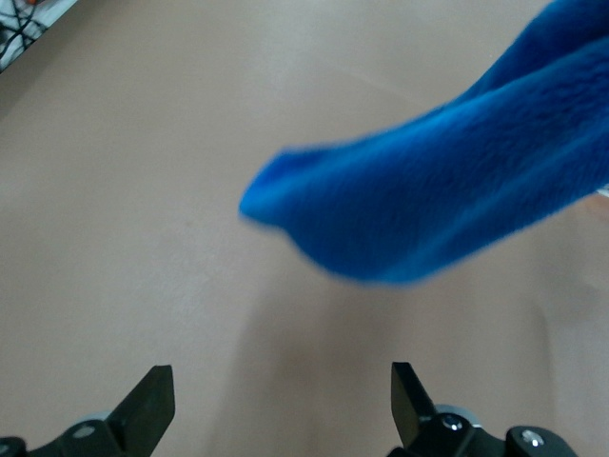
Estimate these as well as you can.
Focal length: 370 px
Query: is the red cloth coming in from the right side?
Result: It's from the right, but it's blue, not red.
Query: What is the separation between the fingertips and the towel seen at (448, 205)? Use centimeters.
Result: roughly 11.7 centimeters
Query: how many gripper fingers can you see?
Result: Two gripper fingers are visible.
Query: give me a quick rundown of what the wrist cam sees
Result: A fuzzy blue cloth comes in from the upper right over a plain beige surface. Black gripper fingers poke in along the bottom edge. There are some dark cables or wires in the top left corner.
